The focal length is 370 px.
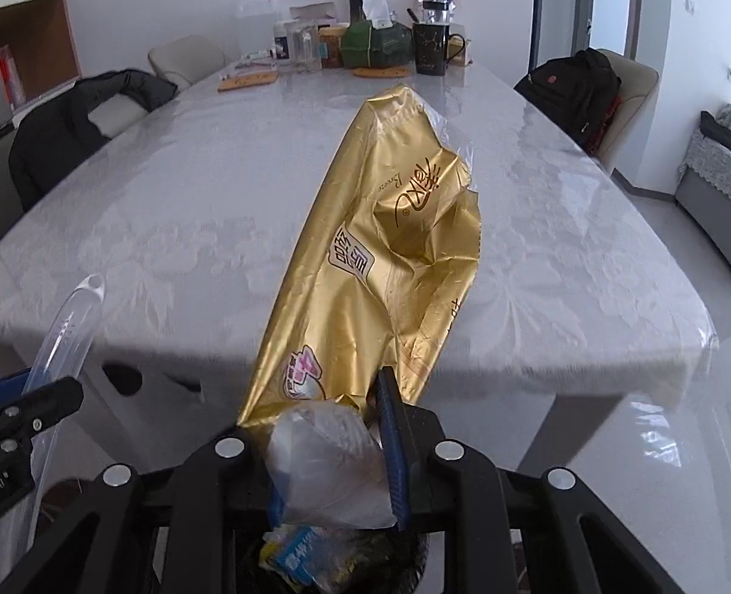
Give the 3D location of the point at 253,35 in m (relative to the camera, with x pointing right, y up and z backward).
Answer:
(-0.385, 0.926, -1.037)

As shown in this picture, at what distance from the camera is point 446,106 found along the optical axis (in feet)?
1.783

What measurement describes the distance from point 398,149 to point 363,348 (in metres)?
0.076

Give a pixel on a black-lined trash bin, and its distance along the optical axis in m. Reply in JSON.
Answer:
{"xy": [335, 576], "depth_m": 0.395}

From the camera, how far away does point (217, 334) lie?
21.8 cm

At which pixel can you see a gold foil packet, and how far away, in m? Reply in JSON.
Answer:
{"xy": [383, 257], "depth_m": 0.131}

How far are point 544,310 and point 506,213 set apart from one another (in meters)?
0.118

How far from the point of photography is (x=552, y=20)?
2.155m

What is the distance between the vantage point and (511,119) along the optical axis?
1.672 feet

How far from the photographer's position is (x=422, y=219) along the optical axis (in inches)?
5.55

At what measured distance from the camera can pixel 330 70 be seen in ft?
2.578

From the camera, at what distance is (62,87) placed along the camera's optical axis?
39.81 inches

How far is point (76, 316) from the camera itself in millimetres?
155

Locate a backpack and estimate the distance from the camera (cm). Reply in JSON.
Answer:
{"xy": [582, 94], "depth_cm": 77.7}

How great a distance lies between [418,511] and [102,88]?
0.847 m

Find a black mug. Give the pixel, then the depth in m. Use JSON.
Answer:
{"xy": [434, 49], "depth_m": 0.678}

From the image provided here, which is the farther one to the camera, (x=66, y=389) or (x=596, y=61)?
(x=596, y=61)

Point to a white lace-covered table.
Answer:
(190,233)

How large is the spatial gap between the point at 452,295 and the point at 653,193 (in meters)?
2.655

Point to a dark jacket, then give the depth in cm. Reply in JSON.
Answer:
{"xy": [87, 130], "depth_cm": 49.2}

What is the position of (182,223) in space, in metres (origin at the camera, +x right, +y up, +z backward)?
(-0.170, 0.068, -0.312)

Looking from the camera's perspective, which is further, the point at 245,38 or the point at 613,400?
the point at 245,38

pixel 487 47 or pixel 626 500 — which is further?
pixel 487 47
